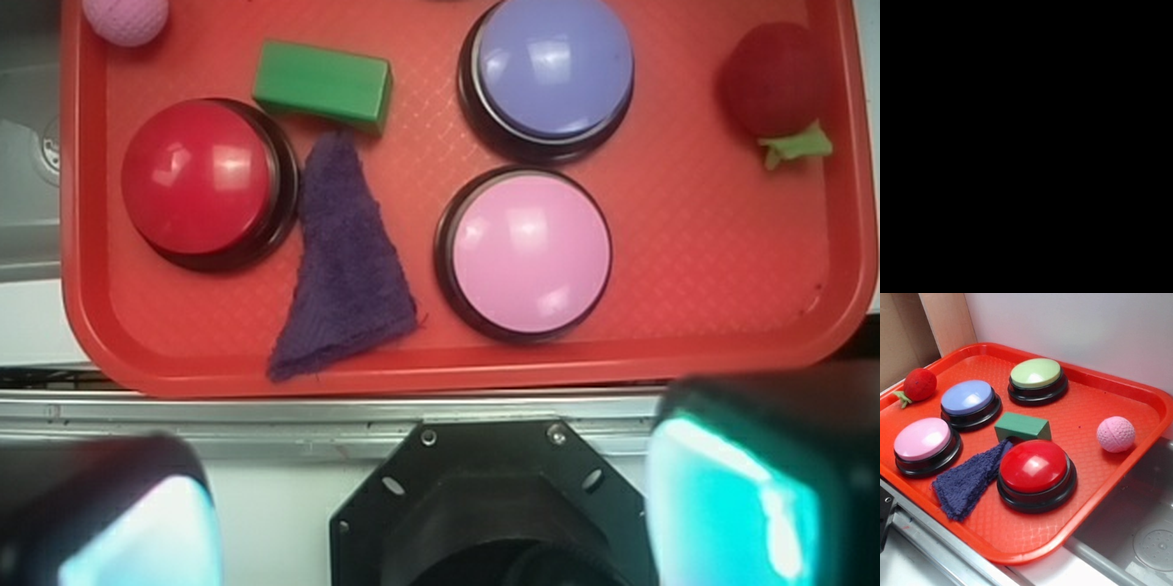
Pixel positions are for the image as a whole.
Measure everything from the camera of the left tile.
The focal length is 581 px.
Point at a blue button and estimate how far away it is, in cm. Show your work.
Pixel: (549, 67)
Edge pixels: (471, 55), (632, 78)
Apparent size = √((632 - 471)² + (78 - 55)²) = 163 px
Physical size ≈ 7.6 cm
Depth = focal length × physical size / apparent size = 581 × 7.6 / 163 = 27.1 cm
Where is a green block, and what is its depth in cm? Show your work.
Pixel: (323, 85)
Edge pixels: (255, 72), (388, 98)
Apparent size = √((388 - 255)² + (98 - 72)²) = 136 px
Physical size ≈ 6.2 cm
Depth = focal length × physical size / apparent size = 581 × 6.2 / 136 = 26.5 cm
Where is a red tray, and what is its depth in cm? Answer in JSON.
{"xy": [677, 342], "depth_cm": 28.6}
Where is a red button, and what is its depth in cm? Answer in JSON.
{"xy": [207, 181], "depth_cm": 25.7}
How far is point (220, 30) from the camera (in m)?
0.293
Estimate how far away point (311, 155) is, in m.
0.281
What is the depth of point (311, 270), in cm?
27.9
